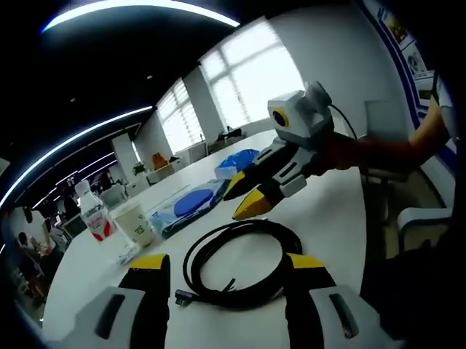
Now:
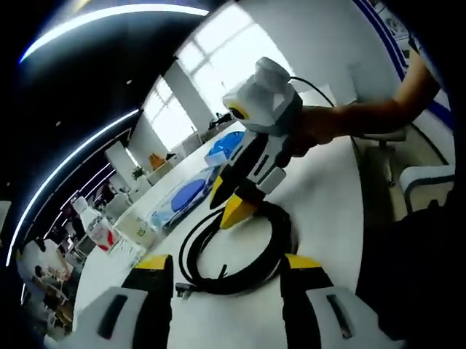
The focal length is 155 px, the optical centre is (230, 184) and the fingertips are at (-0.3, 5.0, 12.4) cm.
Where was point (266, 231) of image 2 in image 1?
[276, 254]
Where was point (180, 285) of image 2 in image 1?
[181, 293]
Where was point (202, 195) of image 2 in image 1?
[208, 205]
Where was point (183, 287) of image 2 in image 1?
[185, 295]
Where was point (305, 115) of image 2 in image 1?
[331, 140]
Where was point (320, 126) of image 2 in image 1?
[341, 152]
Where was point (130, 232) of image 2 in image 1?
[129, 227]
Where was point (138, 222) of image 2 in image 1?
[140, 219]
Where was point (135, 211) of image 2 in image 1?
[138, 208]
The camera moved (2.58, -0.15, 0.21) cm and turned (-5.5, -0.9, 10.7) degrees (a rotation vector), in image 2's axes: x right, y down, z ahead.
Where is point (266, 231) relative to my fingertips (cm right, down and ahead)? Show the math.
Same point in image 1: (276, 254)
Lens distortion: too large to triangulate
Depth by eye ≈ 16.2 cm
Right of the camera ≈ 3.9 cm
Down from the camera ≈ 5.2 cm
From the fingertips = (right, down, depth) - fingertips = (3.9, 5.2, 16.2) - (-0.3, 5.0, 12.4) = (4.2, 0.2, 3.8) cm
Is that point where the fingertips would close? no
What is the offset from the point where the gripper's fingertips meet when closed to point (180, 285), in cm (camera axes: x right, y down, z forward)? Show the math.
Same point in image 1: (181, 293)
Lens distortion: too large to triangulate
Depth by eye ≈ 13.6 cm
Right of the camera ≈ -5.4 cm
Down from the camera ≈ 11.0 cm
From the fingertips = (right, down, depth) - fingertips = (-5.4, 11.0, 13.6) - (-0.3, 5.0, 12.4) = (-5.1, 6.0, 1.2) cm
Is that point where the fingertips would close? no
